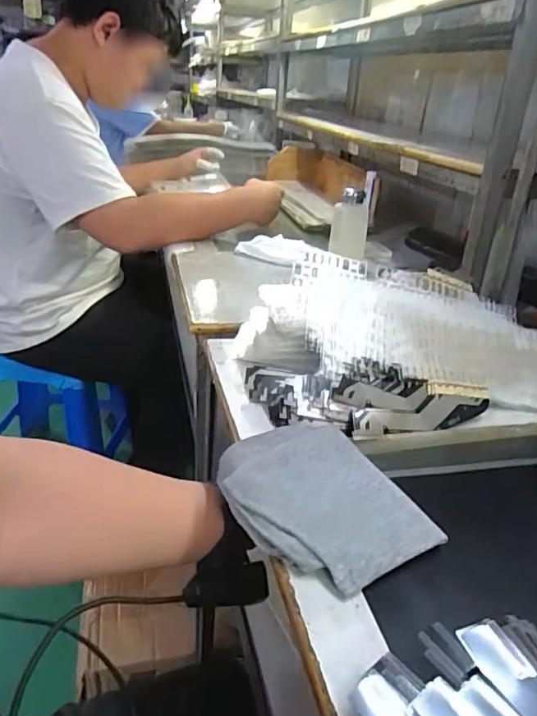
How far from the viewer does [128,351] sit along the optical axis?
1.312 m

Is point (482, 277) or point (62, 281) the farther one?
point (62, 281)

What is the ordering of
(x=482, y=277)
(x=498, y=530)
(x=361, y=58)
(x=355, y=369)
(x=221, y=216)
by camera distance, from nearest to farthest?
1. (x=355, y=369)
2. (x=498, y=530)
3. (x=482, y=277)
4. (x=221, y=216)
5. (x=361, y=58)

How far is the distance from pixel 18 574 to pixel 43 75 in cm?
91.8

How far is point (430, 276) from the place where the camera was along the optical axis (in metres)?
0.587

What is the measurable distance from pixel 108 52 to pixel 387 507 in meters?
1.030

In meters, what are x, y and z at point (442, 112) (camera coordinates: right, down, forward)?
(0.444, -0.628, 1.347)

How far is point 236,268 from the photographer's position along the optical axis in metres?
0.897

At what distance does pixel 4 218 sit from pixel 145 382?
0.483 m

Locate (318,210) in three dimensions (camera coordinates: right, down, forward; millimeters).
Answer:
(117, -347, 1245)

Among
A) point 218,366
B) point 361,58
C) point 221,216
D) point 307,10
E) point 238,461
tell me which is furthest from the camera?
point 307,10

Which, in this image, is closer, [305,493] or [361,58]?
[305,493]

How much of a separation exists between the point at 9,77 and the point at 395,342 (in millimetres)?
864

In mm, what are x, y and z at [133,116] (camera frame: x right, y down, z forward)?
(-494, -885, 1935)

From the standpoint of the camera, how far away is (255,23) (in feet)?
8.307

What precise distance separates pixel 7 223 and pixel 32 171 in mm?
140

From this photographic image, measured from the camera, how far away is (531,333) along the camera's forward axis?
1.954ft

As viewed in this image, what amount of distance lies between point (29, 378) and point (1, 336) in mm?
174

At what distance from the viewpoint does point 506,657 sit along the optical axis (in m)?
0.271

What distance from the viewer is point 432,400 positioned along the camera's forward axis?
50.1 centimetres

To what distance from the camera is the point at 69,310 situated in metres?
1.158

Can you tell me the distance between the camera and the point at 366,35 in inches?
39.62

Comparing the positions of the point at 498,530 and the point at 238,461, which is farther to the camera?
the point at 498,530
